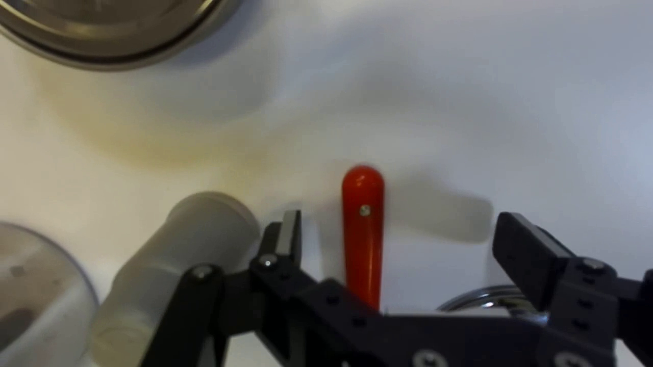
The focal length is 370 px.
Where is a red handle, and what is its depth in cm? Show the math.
Location: (363, 235)
Edge pixels: (343, 238), (382, 238)
Size in the image = 382 - 343 = 39 px
True size ≈ 1.7 cm
Depth = focal length × true size / size in the image = 370 × 1.7 / 39 = 16.1 cm
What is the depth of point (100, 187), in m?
0.18
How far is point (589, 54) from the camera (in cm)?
14.4
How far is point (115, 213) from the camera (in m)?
0.18
